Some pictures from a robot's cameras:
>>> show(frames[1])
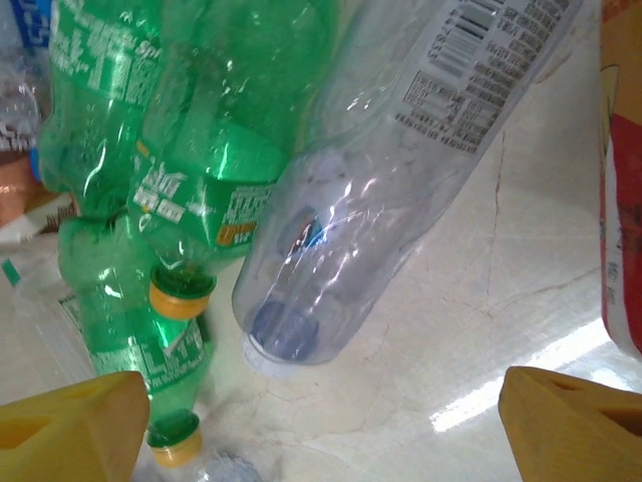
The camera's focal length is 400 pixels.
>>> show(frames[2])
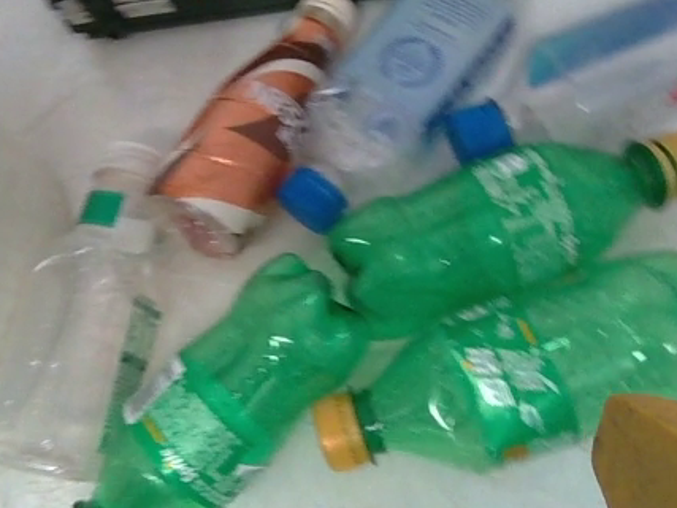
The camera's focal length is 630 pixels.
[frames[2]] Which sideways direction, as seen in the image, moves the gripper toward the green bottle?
right
